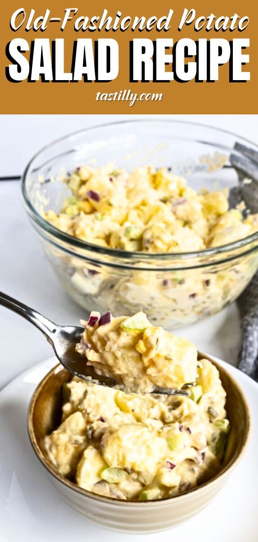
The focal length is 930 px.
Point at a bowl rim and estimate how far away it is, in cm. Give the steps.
Position in the image: (136, 501)
Endpoints: (35, 453), (248, 441)
Size in pixels = √((248 - 35)² + (453 - 441)²) = 213 px
Real size ≈ 11.5 cm
Depth = focal length · real size / size in pixels = 930 · 11.5 / 213 = 50.2 cm
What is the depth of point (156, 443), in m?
0.522
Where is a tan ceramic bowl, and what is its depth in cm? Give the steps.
Position in the image: (135, 509)
Endpoints: (36, 453), (229, 473)
Size in pixels = √((229 - 36)² + (473 - 453)²) = 194 px
Real size ≈ 10.7 cm
Depth = focal length · real size / size in pixels = 930 · 10.7 / 194 = 51.3 cm
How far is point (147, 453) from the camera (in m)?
0.518
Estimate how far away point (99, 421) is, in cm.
54.5
